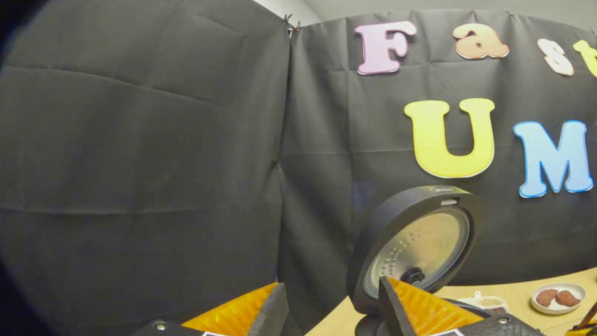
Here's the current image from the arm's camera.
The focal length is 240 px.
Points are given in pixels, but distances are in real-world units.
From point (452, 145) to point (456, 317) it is 0.81 m.
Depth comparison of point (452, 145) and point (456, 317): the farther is point (452, 145).
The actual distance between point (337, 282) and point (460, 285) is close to 0.51 m.
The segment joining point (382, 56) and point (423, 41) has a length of 0.21 m.
